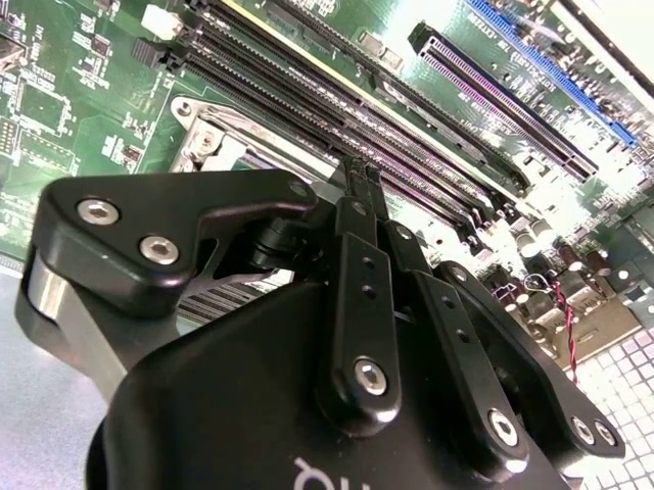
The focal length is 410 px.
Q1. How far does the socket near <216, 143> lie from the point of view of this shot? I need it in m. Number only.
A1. 0.155

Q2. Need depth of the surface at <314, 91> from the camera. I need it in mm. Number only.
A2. 145

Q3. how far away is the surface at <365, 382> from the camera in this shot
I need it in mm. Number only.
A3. 66

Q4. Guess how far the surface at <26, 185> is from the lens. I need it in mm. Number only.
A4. 173

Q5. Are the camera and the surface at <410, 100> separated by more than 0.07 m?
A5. yes

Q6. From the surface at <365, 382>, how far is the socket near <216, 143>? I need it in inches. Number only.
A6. 4.7

